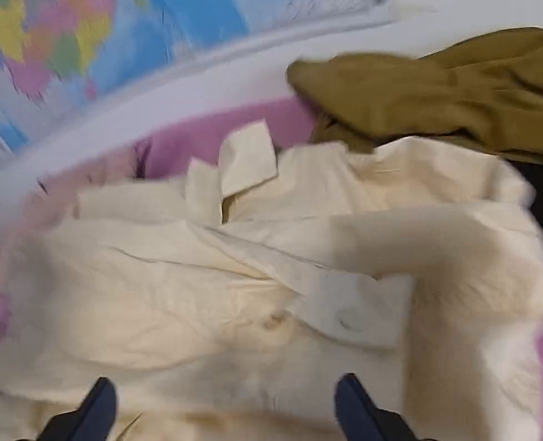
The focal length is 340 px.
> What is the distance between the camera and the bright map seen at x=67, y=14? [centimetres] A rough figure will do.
Around 38 cm.
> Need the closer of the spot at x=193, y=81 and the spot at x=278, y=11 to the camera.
The spot at x=278, y=11.
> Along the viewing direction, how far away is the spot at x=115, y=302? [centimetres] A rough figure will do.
Around 23 cm.
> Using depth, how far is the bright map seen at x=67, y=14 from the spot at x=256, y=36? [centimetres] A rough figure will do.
Around 28 cm.
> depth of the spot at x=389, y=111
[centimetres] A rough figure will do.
Around 24 cm.
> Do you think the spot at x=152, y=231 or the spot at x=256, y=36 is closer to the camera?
The spot at x=152, y=231.
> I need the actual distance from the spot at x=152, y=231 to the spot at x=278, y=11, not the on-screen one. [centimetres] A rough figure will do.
Around 28 cm.
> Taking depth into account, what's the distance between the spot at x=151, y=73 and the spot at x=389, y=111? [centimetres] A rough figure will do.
Around 34 cm.
